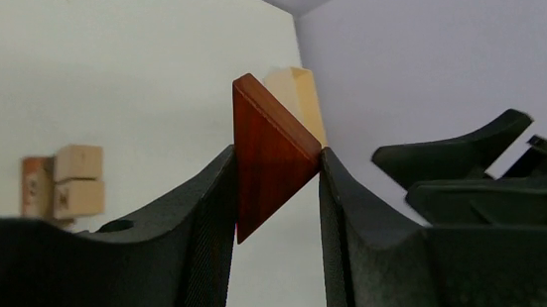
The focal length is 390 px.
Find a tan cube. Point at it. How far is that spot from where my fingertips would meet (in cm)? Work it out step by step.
Where the fingertips would meet: at (278, 150), depth ≈ 14.9 cm
Tan cube: at (78, 161), depth ≈ 34.2 cm
Ahead = object depth - fingertip depth = 34.2 - 14.9 = 19.3 cm
Right of the fingertips ≈ -18.5 cm
Down from the fingertips ≈ 3.3 cm
Straight-line distance = √(ahead² + right² + down²) = √(19.3² + (-18.5)² + 3.3²) = 26.9 cm
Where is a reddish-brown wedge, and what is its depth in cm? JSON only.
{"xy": [277, 151], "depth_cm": 13.0}
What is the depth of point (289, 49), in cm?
90.0
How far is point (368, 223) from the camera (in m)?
0.07
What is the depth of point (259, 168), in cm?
11.5
